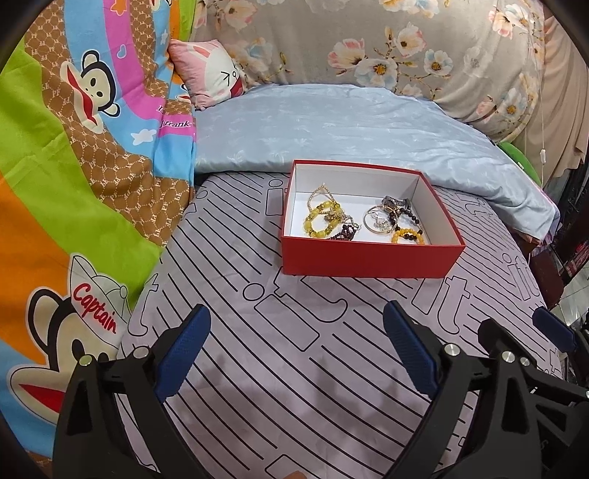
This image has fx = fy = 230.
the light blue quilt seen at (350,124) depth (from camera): 58.4 cm.
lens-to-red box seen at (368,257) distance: 24.5 cm.
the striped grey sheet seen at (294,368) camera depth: 20.1 cm.
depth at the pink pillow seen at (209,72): 67.6 cm.
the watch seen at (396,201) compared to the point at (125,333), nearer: The point at (125,333).
